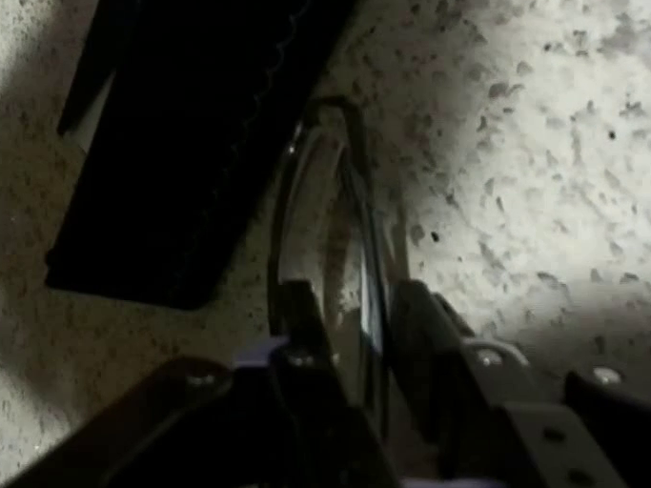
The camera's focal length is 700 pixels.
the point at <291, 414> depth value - 10.2 centimeters.
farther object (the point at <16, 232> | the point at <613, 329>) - The point at <16, 232>.
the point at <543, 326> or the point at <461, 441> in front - The point at <461, 441>.
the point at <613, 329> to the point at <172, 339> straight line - 16.4 centimeters.
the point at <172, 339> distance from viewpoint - 26.9 centimeters.
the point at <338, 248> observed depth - 20.8 centimeters.
